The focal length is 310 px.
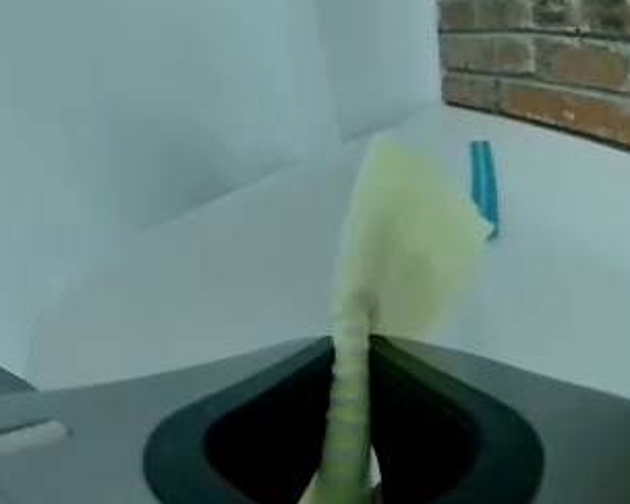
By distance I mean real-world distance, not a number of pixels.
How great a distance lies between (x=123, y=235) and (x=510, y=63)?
543mm

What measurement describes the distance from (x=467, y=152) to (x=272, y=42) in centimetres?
26.7

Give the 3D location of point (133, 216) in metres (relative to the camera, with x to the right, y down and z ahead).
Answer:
(-0.224, -0.036, 0.363)

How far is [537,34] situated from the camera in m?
0.250

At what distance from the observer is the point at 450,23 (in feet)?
1.134

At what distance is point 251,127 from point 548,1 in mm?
388

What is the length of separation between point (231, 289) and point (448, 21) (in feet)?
1.490

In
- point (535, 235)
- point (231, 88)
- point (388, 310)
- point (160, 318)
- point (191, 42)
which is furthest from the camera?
point (231, 88)

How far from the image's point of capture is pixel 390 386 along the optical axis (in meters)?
0.093

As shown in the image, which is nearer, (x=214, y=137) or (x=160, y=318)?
(x=160, y=318)

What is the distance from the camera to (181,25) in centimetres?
27.3

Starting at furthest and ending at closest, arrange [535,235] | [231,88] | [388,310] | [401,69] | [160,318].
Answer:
[401,69]
[231,88]
[160,318]
[535,235]
[388,310]

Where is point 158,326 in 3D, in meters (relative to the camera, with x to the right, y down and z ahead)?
(-0.118, 0.059, 0.231)

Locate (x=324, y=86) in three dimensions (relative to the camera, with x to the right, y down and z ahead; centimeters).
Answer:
(0.9, -21.6, 37.0)

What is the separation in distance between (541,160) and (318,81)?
288 millimetres

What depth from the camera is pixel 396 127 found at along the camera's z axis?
40.8 cm

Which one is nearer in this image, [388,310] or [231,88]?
[388,310]

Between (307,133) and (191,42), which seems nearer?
(191,42)

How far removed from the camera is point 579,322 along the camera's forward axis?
5.66 inches

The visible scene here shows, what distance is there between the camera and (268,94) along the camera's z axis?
34.9 centimetres

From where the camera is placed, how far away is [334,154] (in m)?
0.385

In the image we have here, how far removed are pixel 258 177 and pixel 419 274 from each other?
0.323 m

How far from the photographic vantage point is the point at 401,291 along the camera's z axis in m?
0.114
